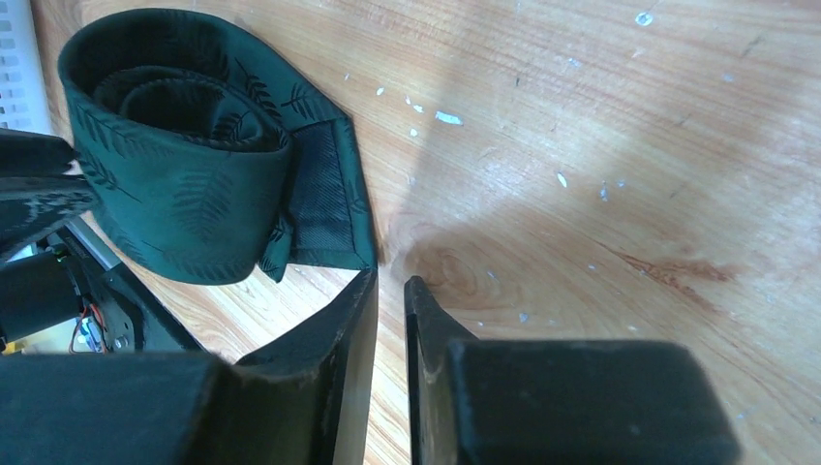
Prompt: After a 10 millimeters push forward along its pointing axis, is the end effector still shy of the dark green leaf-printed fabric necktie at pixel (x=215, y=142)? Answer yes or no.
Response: Yes.

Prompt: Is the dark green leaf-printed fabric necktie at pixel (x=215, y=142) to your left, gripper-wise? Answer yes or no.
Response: Yes.

